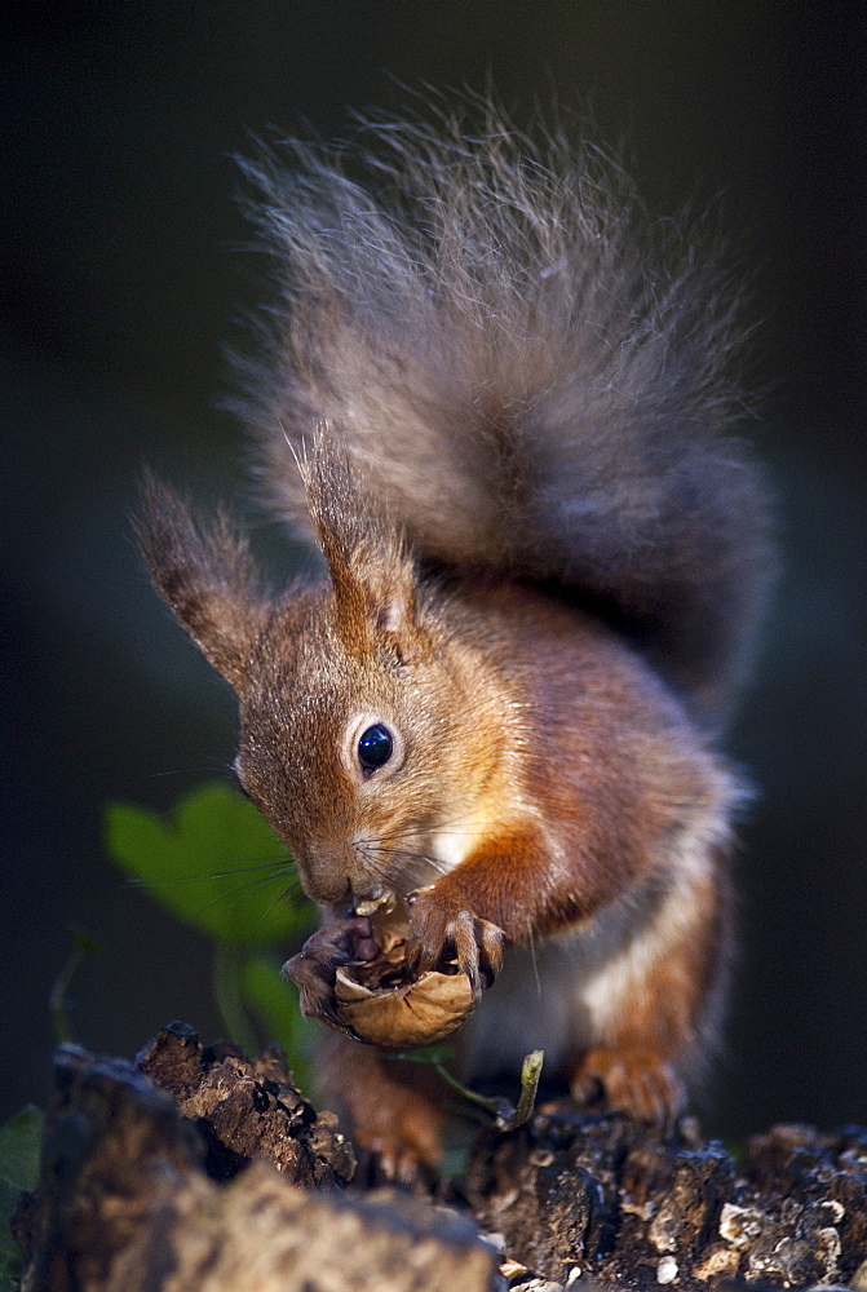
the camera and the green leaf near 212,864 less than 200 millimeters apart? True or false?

False

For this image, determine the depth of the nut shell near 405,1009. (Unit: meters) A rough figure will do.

0.36 meters

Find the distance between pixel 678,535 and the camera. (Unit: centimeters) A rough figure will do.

45 centimeters

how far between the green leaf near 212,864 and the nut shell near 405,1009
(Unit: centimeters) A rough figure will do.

11 centimeters

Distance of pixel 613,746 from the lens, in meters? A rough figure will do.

0.42 meters

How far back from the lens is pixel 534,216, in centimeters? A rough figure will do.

42 centimeters

